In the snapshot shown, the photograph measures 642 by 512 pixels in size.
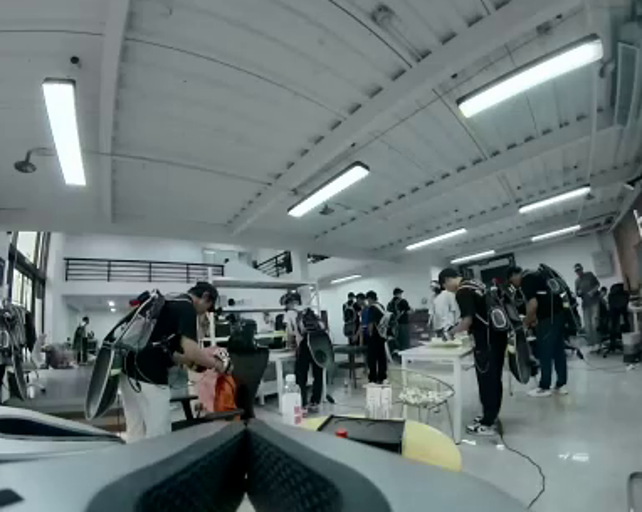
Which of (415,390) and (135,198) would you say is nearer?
(415,390)

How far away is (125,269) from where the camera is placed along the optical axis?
4895mm

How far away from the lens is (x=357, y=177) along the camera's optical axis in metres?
2.649

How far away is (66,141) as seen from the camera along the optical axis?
121.0 cm

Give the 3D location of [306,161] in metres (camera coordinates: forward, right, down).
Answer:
(2.745, -0.128, -1.017)

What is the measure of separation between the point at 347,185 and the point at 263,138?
98.6cm

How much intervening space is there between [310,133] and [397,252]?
3.632 meters

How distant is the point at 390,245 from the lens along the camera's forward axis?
5444mm

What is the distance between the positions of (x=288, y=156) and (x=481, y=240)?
14.978 ft

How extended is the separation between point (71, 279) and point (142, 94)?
5962 mm

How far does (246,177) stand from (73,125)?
1949 millimetres

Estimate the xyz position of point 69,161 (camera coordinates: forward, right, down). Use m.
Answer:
(1.384, -1.912, -0.867)

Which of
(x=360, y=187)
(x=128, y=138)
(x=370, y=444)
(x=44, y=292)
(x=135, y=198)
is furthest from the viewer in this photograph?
(x=44, y=292)

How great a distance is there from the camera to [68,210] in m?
2.448

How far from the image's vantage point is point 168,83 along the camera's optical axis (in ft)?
5.026

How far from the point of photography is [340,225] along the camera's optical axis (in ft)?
15.857

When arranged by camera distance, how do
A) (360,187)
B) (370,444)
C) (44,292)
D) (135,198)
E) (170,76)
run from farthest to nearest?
1. (44,292)
2. (360,187)
3. (135,198)
4. (170,76)
5. (370,444)

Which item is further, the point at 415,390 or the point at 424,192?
the point at 424,192

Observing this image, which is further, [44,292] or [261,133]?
[44,292]

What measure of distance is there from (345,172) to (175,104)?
165.4 cm

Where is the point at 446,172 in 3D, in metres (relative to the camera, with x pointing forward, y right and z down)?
(3.457, 1.717, -1.152)

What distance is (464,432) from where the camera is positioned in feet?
6.415

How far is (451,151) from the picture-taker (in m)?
3.011
